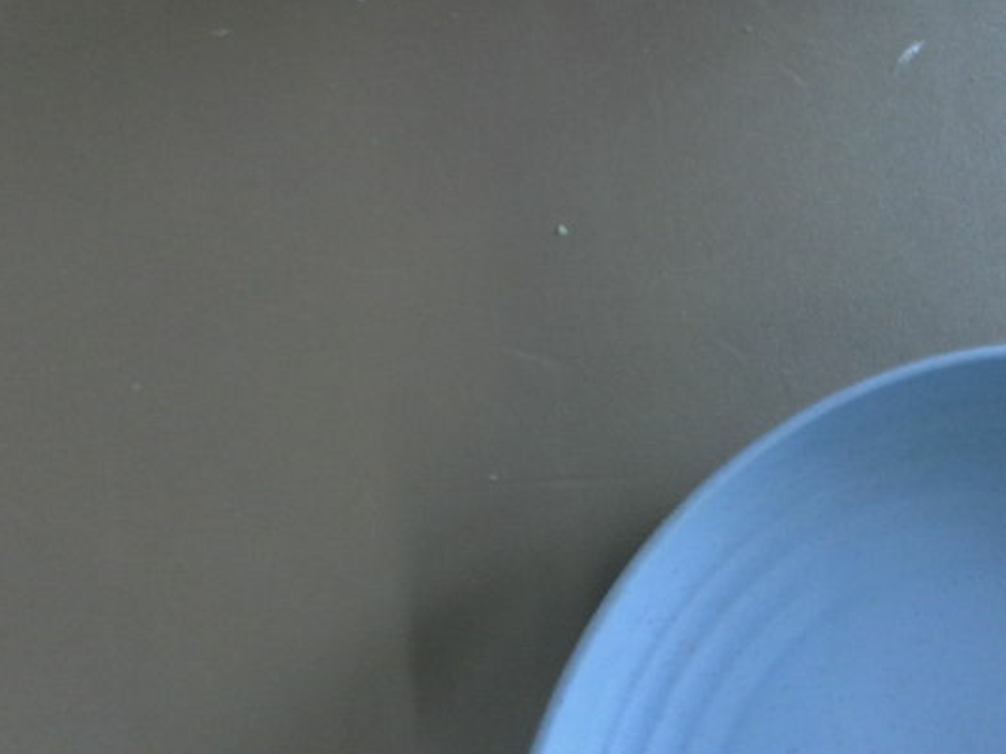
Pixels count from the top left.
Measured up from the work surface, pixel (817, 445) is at 2.1 cm.
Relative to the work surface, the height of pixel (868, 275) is 0.0 cm.
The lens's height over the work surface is 19.2 cm.
